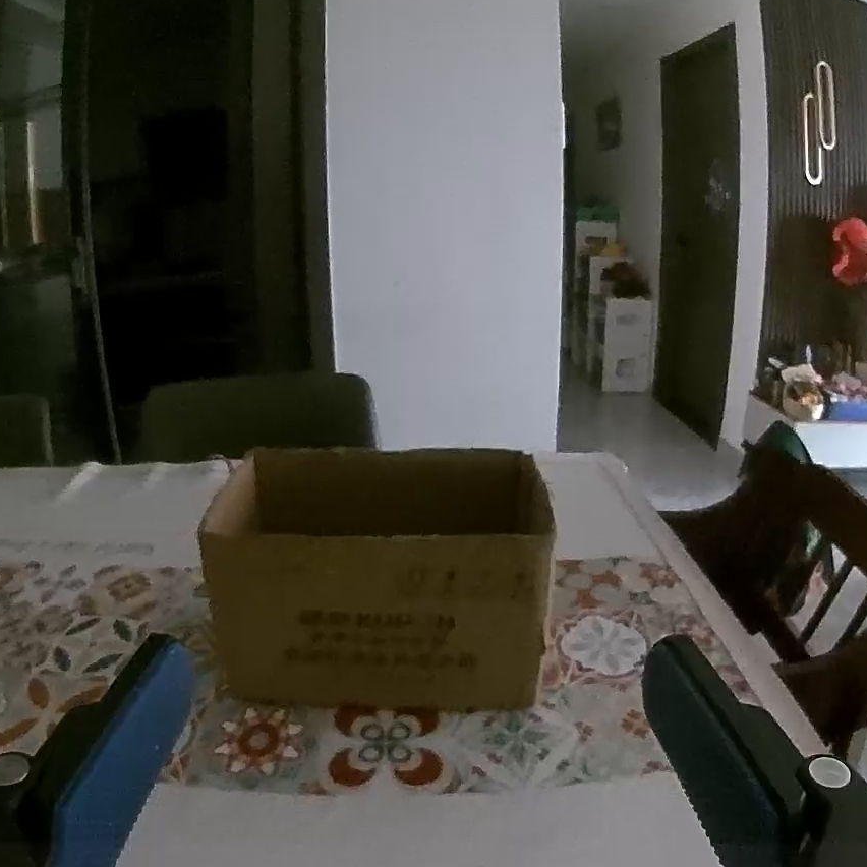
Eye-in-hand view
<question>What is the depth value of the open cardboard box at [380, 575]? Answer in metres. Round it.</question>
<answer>0.39 m</answer>
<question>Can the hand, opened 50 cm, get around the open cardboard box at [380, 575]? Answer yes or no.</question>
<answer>yes</answer>
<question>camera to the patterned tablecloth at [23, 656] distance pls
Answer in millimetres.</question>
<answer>473 mm</answer>
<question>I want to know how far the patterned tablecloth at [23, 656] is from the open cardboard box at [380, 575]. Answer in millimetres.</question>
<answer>365 mm</answer>
